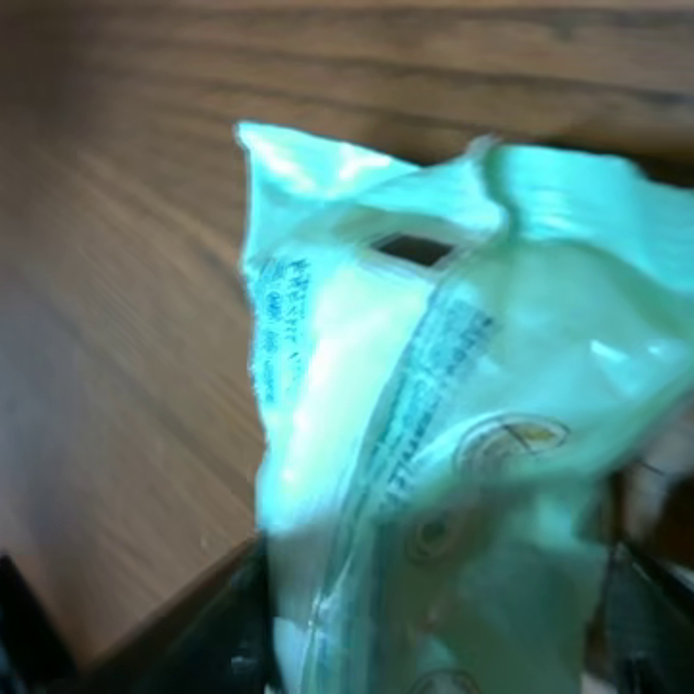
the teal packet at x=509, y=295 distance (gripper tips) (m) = 0.05
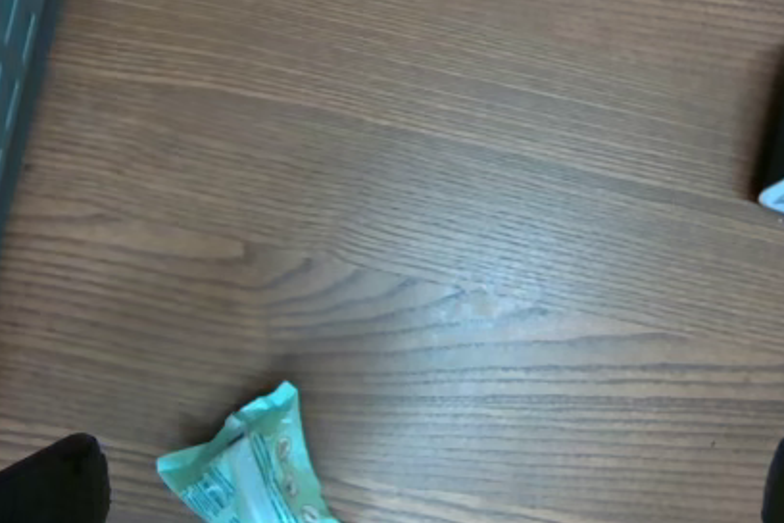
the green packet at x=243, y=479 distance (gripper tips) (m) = 0.25
